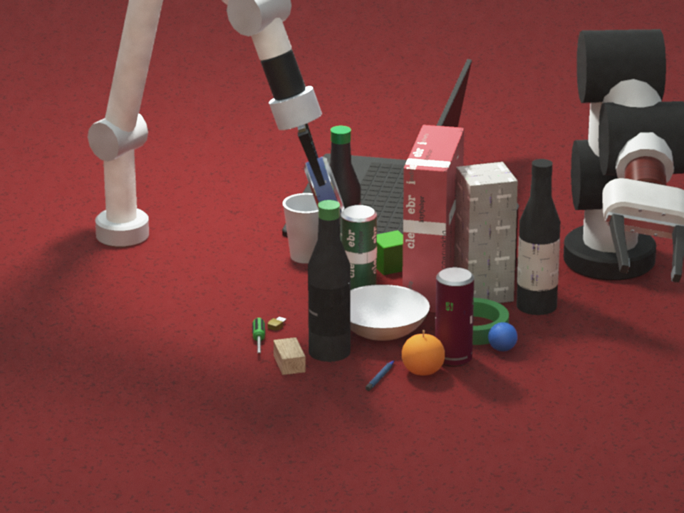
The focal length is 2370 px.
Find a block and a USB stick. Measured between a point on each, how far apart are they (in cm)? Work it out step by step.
Block: pixel (289, 355), depth ≈ 331.8 cm
USB stick: pixel (276, 323), depth ≈ 343.8 cm
Offset across the image ≈ 4.7 cm
Depth offset = 343.8 − 331.8 = 12.0 cm
Straight-line distance = √(offset across the image² + depth offset²) = √(4.7² + 12.0²) = 12.9 cm
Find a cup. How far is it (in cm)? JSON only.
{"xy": [301, 226], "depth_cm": 360.5}
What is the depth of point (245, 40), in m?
4.507
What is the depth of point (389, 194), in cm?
384.0
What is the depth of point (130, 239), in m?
3.685
